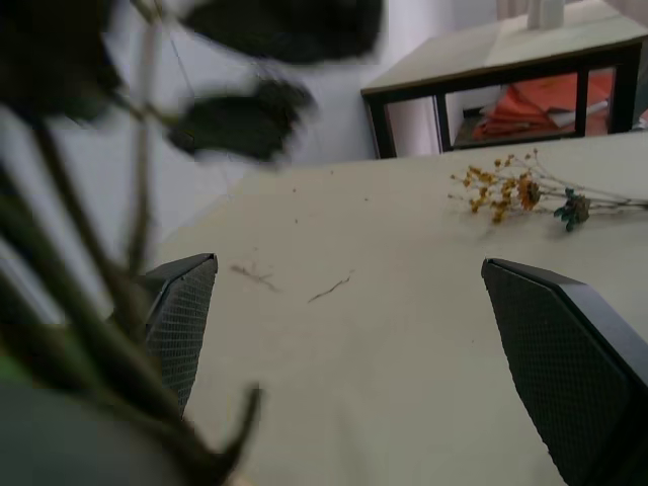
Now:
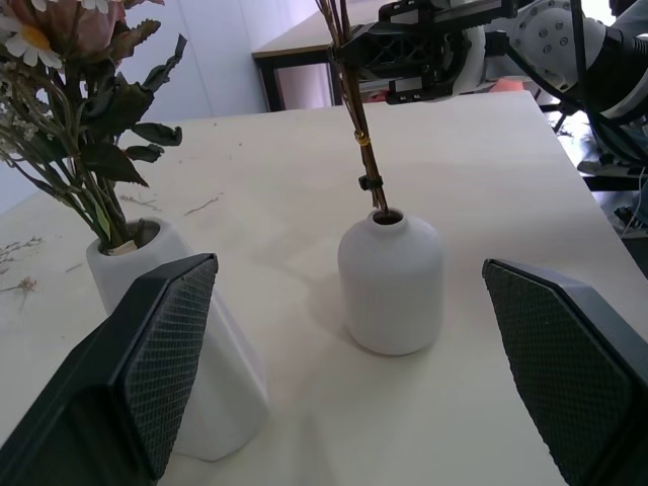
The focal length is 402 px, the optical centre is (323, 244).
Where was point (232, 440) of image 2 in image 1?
out of view
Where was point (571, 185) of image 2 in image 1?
out of view
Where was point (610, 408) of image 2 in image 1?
on the gripper
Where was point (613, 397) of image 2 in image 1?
on the gripper
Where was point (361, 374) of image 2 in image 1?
out of view
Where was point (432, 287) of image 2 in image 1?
out of view
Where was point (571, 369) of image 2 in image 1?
on the gripper
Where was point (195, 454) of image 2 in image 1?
out of view
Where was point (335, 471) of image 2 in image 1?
out of view
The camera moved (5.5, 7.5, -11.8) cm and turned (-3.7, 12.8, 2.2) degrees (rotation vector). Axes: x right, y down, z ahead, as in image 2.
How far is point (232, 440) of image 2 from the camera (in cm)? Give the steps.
Match in image 1: out of view, so can't triangulate
Estimated depth ≈ 23.2 cm
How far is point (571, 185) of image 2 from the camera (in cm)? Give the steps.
Match in image 1: out of view, so can't triangulate
Estimated depth ≈ 43.7 cm
